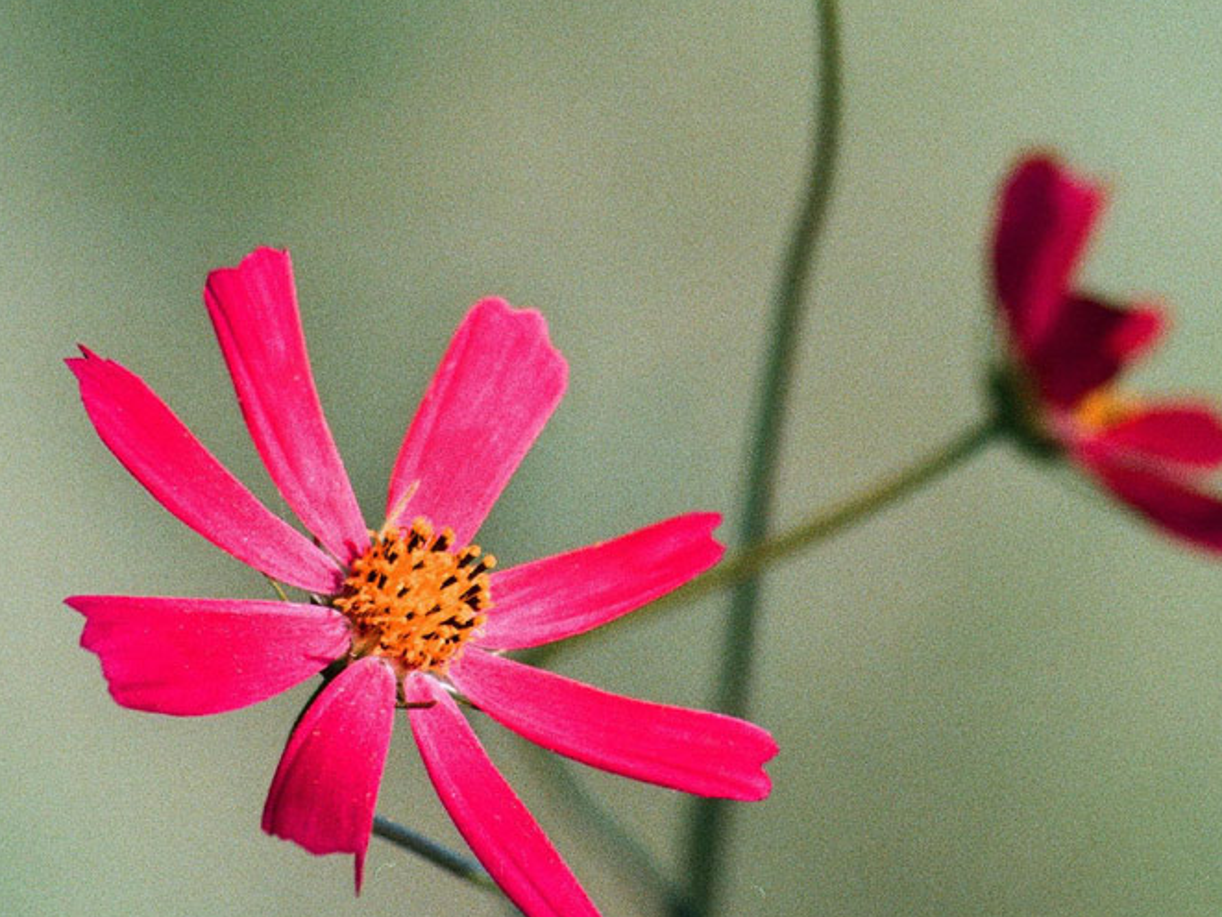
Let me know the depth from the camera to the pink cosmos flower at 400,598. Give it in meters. 0.212 meters.
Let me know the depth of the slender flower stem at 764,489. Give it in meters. 0.254 meters.
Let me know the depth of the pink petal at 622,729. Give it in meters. 0.201 meters.
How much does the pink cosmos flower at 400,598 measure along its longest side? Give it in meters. 0.065 meters.
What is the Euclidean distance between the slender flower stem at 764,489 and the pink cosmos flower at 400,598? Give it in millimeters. 52 millimeters.
